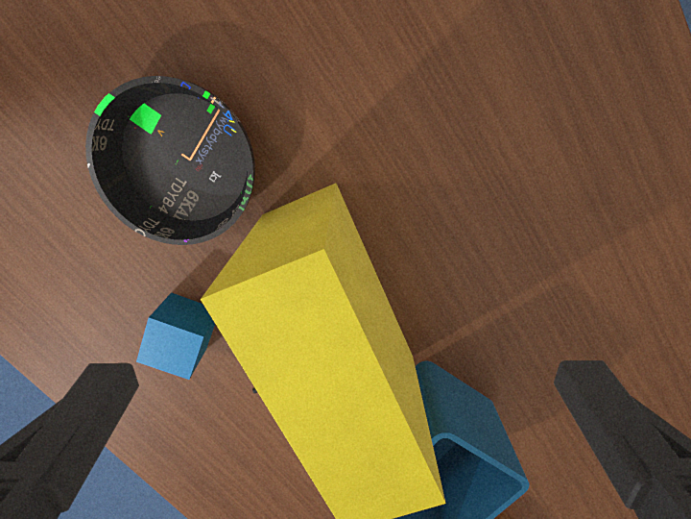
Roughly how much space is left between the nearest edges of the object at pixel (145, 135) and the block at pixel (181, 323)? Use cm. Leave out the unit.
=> 5.4
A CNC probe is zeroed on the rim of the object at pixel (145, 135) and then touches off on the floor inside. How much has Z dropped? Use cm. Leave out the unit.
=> 2.6
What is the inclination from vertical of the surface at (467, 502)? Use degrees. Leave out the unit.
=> 0
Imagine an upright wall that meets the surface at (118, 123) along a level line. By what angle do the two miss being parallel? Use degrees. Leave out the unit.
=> 20
